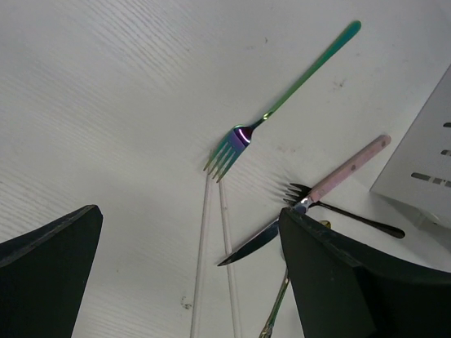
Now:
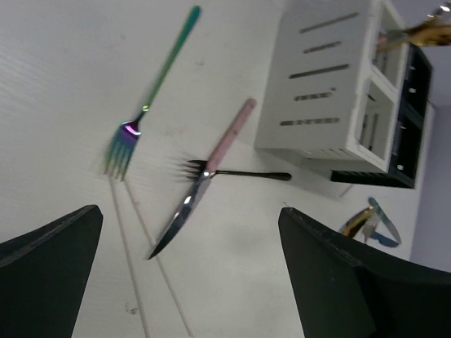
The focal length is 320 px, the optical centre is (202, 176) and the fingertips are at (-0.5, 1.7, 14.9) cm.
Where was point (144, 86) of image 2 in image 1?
[272, 94]
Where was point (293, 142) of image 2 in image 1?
[420, 199]
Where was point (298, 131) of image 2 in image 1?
[433, 189]
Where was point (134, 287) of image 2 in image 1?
[195, 285]
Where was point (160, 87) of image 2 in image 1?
[287, 99]
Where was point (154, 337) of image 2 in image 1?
out of view
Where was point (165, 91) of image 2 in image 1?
[292, 104]
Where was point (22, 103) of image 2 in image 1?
[152, 83]
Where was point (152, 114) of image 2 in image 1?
[269, 124]
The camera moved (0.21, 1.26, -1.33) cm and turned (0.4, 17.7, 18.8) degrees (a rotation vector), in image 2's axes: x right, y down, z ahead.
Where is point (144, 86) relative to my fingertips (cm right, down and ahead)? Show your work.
Same point in image 1: (272, 94)
Lens distortion: small
Without the rotation = (272, 94) rotated by (-0.4, -17.7, -18.8) degrees = (144, 95)
Disparity in y = 95 − 86 = 9 px, too small to triangulate
Estimated depth ≈ 31.6 cm
Right of the camera = (x − centre x) × depth ÷ focal length = (144 − 202) × 31.6 ÷ 320 = -5.7 cm
Down from the camera = (y − centre y) × depth ÷ focal length = (86 − 176) × 31.6 ÷ 320 = -8.9 cm
From the fingertips = (right, down, depth) − fingertips = (-5.7, -8.9, 31.6) − (-0.5, 1.7, 14.9) = (-5.2, -10.6, 16.7) cm
Is that point where the fingertips would close? no
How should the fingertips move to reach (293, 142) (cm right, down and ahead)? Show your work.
Same point in image 1: (420, 199)
Lens distortion: small
Without the rotation = (420, 199) rotated by (-0.4, -17.7, -18.8) degrees = (295, 151)
Disparity in y = 151 − 142 = 9 px, too small to triangulate
Estimated depth ≈ 37.9 cm
Right of the camera = (x − centre x) × depth ÷ focal length = (293 − 202) × 37.9 ÷ 320 = 10.8 cm
Down from the camera = (y − centre y) × depth ÷ focal length = (142 − 176) × 37.9 ÷ 320 = -4.0 cm
From the fingertips = (right, down, depth) − fingertips = (10.8, -4.0, 37.9) − (-0.5, 1.7, 14.9) = (11.3, -5.7, 23.0) cm
Is that point where the fingertips would close? no
